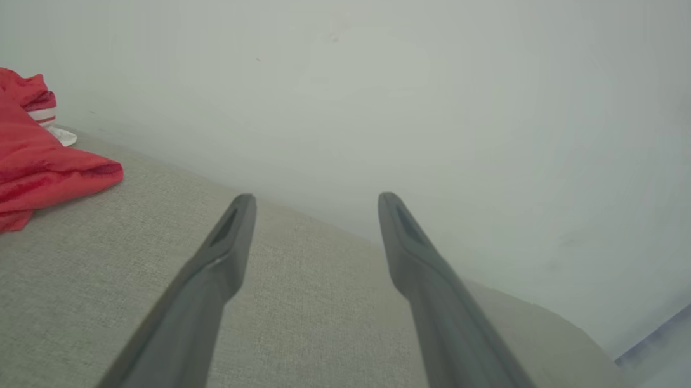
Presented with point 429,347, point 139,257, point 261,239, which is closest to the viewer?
point 429,347

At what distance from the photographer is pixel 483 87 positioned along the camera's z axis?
1.945ft

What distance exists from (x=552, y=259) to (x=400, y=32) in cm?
67.6

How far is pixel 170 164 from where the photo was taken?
0.624 metres

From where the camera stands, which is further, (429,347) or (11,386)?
(11,386)

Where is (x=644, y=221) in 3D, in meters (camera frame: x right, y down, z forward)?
(0.733, 0.068, 0.769)

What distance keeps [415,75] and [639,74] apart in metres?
0.449

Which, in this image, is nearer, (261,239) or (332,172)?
(261,239)

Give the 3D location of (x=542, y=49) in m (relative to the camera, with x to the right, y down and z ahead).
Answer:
(0.362, -0.266, 0.569)

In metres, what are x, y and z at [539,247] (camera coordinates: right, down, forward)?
(0.475, 0.131, 0.784)

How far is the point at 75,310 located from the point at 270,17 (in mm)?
497

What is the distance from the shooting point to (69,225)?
26.7cm

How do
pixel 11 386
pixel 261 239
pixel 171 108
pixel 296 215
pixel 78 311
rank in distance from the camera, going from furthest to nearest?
pixel 171 108
pixel 296 215
pixel 261 239
pixel 78 311
pixel 11 386

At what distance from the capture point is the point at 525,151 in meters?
0.660

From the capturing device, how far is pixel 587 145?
665 millimetres

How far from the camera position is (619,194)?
726 millimetres

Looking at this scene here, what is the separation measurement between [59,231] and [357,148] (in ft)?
1.594

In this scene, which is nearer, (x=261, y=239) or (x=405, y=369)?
(x=405, y=369)

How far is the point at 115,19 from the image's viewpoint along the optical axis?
1.623 feet

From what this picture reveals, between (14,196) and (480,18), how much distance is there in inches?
26.68

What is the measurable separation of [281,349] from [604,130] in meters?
0.754

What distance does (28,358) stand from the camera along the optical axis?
0.586 ft

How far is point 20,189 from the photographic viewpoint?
0.247 meters
